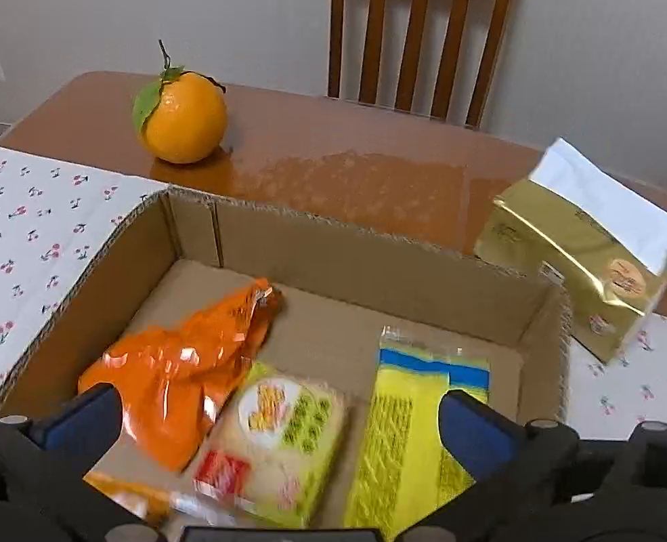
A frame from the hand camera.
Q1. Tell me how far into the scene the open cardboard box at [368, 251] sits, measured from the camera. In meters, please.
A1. roughly 0.294 meters

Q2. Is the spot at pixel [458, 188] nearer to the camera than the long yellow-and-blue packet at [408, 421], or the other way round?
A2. the long yellow-and-blue packet at [408, 421]

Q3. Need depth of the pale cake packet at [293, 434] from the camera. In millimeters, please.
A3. roughly 240 millimeters

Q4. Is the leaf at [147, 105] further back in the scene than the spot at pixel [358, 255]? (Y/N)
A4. Y

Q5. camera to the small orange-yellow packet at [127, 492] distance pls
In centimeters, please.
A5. roughly 21.4 centimeters

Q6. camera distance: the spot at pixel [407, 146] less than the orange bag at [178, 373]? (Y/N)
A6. N

